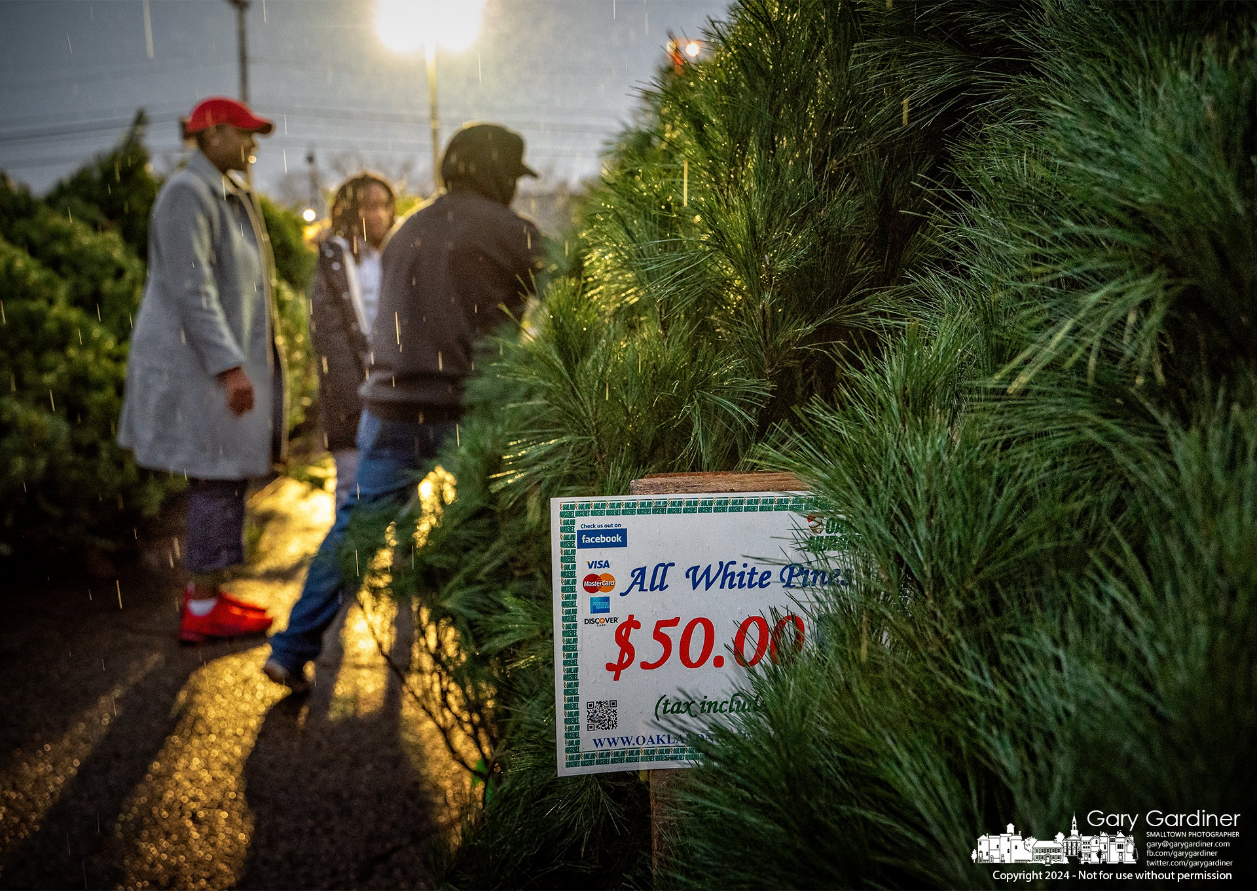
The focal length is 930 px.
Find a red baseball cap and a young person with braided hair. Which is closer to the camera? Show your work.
Red baseball cap: pixel (225, 116), depth ≈ 285.8 cm
Young person with braided hair: pixel (347, 311), depth ≈ 332.3 cm
Depths: 285.8 < 332.3
Closer to the camera: red baseball cap
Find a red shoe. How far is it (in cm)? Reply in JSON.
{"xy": [221, 623], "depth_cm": 302.5}
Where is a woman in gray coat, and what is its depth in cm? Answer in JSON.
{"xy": [209, 358], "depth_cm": 277.8}
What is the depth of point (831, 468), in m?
1.112
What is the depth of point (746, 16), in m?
1.336
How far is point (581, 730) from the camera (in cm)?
124.1
